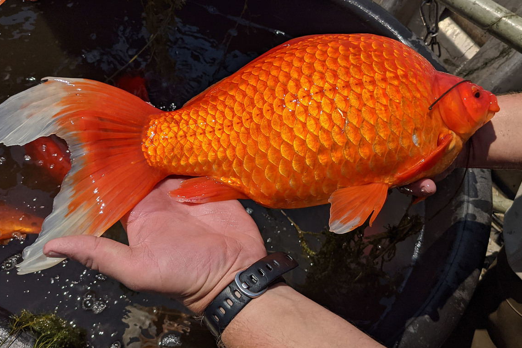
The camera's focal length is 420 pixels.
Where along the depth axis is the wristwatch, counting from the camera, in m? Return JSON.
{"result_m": 0.271}
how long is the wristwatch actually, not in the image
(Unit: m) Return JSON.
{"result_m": 0.070}
